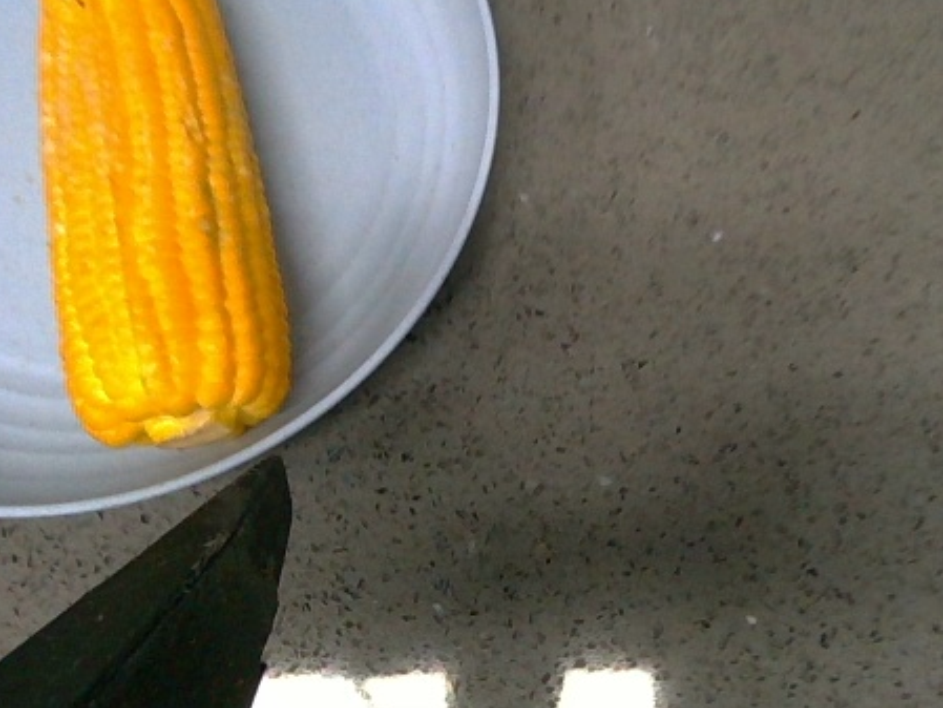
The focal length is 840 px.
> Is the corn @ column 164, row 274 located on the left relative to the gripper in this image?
Yes
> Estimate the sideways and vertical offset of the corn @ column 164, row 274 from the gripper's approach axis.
Shift 9.4 cm left and 2.1 cm down.
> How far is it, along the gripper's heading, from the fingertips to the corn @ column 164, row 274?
Something like 8.7 cm.
